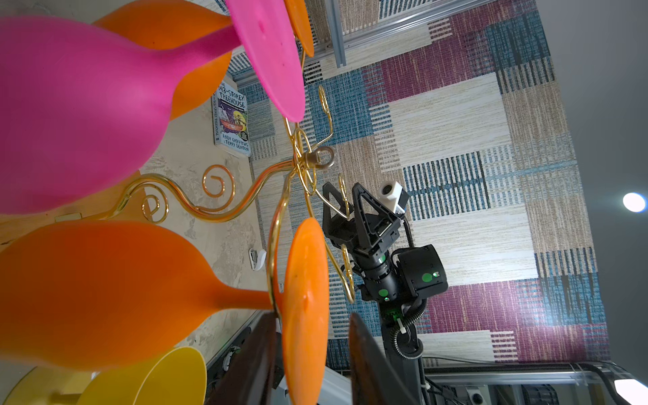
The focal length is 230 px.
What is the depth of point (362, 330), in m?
0.084
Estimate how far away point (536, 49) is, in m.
0.635
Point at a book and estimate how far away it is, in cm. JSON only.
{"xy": [228, 100], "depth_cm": 68.2}
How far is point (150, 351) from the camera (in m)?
0.114
